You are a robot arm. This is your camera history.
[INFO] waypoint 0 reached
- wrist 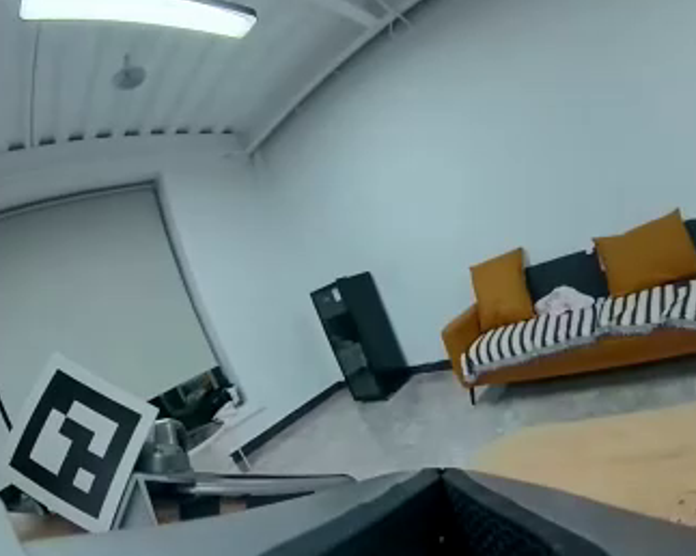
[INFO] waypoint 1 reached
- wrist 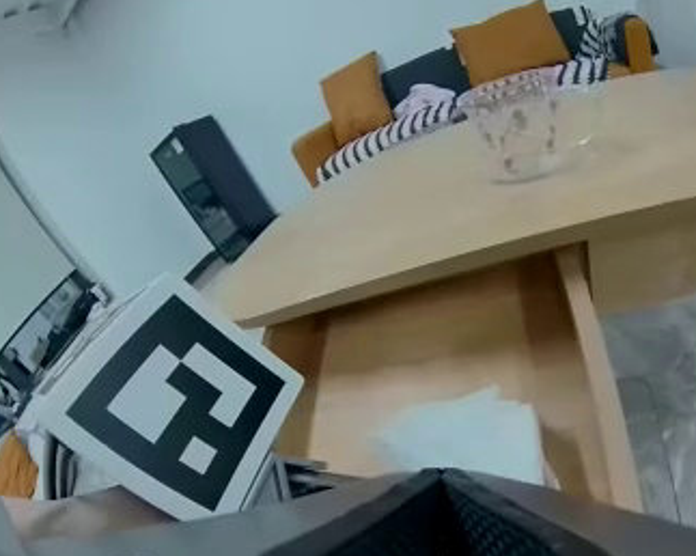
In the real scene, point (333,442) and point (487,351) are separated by 0.6 feet, point to point.
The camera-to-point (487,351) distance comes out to 0.9 feet.
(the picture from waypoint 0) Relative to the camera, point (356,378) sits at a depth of 8.8 feet.
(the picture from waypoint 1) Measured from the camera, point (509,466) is 0.6 feet away.
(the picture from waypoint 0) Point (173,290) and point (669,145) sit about 12.2 feet from each other.
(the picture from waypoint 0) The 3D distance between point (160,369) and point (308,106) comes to 8.3 feet.
